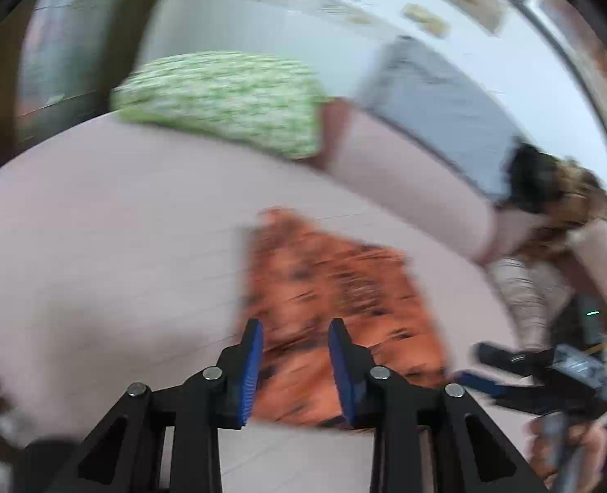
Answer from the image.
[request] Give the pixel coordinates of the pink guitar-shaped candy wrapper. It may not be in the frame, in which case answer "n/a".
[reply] n/a
